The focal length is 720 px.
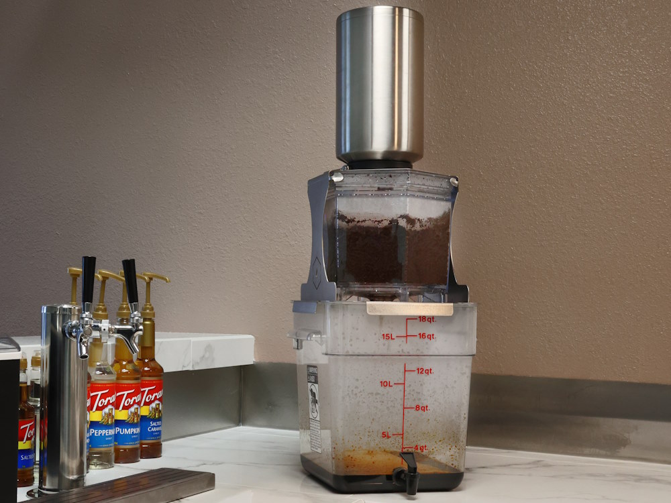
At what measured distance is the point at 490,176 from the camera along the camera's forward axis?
146 cm

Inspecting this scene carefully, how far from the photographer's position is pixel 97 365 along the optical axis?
120 centimetres

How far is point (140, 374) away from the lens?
129 centimetres

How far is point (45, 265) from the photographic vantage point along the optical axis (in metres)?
2.00

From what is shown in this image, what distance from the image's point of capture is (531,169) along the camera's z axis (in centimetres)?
142

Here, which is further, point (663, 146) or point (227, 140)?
point (227, 140)

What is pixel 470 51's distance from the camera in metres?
1.49

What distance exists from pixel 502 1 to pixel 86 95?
1133mm

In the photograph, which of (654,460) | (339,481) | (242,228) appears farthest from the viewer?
(242,228)

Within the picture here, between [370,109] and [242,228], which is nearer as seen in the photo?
[370,109]

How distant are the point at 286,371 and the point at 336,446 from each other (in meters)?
0.59

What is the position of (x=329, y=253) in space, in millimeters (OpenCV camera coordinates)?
(-9, 3, 1146)

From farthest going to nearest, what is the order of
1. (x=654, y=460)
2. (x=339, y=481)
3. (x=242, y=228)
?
(x=242, y=228) → (x=654, y=460) → (x=339, y=481)

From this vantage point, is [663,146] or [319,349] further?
[663,146]

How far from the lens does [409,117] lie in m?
1.22

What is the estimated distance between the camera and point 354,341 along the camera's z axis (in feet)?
3.46

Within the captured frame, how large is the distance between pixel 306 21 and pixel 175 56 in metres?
0.38

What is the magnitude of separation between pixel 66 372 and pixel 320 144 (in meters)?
0.82

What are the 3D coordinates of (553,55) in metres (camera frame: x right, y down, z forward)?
(0.43, -0.39, 1.42)

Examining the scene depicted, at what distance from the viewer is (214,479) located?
112cm

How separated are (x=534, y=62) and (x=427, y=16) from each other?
0.84 ft

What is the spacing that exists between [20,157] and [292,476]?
4.47 ft

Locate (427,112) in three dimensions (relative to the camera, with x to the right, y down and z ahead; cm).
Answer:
(19, -29, 152)
